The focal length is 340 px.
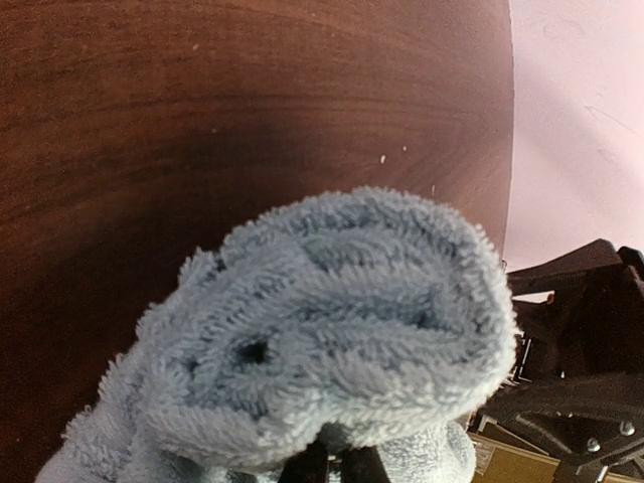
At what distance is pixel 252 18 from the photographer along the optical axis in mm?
70

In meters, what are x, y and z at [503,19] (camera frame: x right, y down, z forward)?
(0.230, -0.308, 0.337)

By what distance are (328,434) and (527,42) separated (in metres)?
0.616

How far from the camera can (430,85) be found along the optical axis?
0.533ft

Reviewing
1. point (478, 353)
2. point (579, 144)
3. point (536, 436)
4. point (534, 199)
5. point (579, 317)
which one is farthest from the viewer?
point (534, 199)

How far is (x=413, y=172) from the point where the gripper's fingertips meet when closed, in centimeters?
12.1

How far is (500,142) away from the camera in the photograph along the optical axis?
0.368 metres

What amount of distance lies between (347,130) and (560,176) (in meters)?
0.548

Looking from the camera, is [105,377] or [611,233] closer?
[105,377]

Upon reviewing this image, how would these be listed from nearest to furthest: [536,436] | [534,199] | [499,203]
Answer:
1. [536,436]
2. [499,203]
3. [534,199]

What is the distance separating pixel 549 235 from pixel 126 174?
65.4 centimetres

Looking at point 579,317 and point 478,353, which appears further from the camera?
point 579,317

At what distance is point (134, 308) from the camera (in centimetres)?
6.3

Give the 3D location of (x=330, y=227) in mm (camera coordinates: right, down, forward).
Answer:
(0, -5, 69)

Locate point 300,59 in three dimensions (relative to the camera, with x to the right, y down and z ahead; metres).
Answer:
(-0.009, -0.055, 0.086)

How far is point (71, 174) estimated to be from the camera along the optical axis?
0.047 meters

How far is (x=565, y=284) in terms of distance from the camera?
0.132m

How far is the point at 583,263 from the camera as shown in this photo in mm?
128

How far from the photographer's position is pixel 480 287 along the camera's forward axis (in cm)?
5.7

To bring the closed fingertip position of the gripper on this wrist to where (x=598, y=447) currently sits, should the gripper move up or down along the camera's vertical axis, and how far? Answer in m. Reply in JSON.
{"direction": "down", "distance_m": 0.031}

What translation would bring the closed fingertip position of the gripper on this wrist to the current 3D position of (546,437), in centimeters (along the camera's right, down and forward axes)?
(8.9, 2.5, 1.4)

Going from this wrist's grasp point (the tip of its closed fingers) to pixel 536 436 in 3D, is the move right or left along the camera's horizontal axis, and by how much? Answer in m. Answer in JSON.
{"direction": "right", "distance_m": 0.084}

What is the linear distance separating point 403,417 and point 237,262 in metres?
0.043

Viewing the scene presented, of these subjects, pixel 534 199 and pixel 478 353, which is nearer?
pixel 478 353

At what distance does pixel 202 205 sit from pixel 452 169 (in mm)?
187

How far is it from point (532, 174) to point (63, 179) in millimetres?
620

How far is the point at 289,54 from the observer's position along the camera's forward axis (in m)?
0.083
